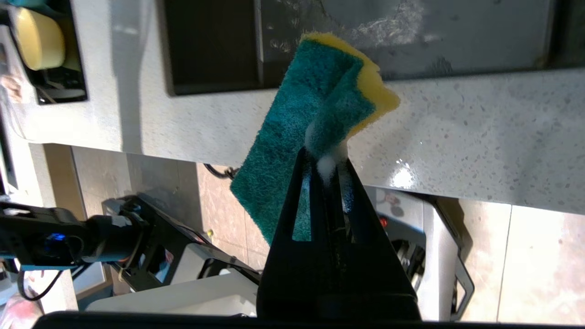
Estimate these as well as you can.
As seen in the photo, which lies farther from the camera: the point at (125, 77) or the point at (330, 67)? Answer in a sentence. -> That's the point at (125, 77).
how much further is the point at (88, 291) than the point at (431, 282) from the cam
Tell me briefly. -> Just about 179.9 centimetres.
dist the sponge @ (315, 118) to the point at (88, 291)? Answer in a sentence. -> They're about 337.6 centimetres apart.
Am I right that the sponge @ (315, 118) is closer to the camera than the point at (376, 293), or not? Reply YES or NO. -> NO.
